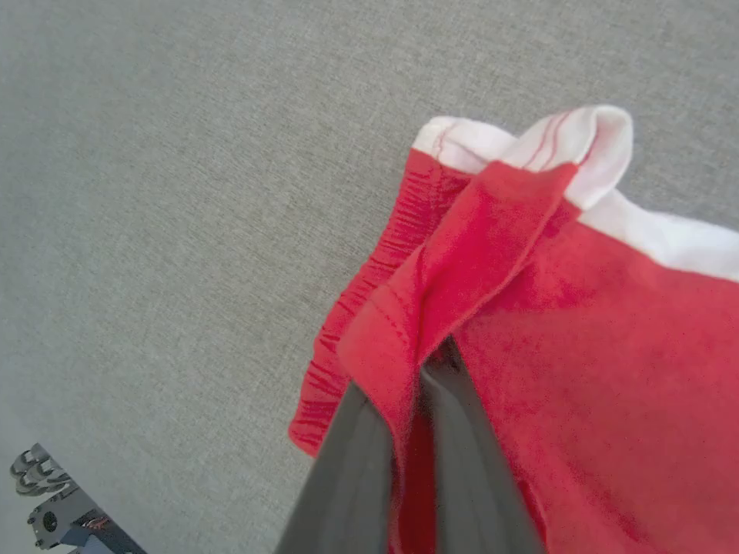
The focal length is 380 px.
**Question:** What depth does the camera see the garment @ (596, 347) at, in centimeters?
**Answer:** About 12.7 cm.

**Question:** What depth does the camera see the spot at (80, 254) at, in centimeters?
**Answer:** About 21.1 cm.

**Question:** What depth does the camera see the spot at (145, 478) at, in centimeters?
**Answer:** About 19.2 cm.

